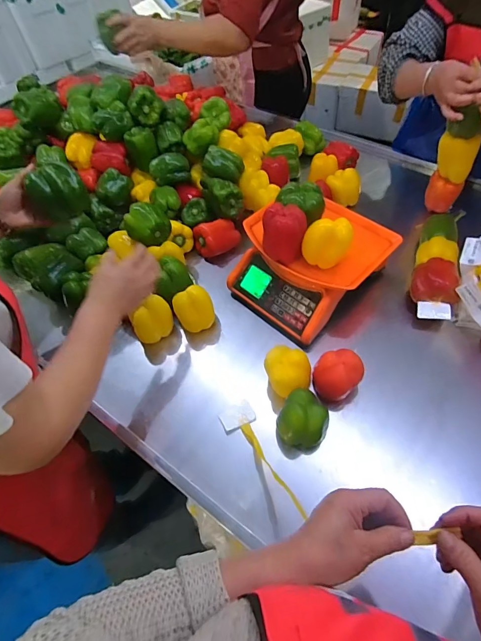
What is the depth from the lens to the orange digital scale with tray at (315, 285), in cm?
78.1
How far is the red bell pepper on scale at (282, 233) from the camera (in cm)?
68.8
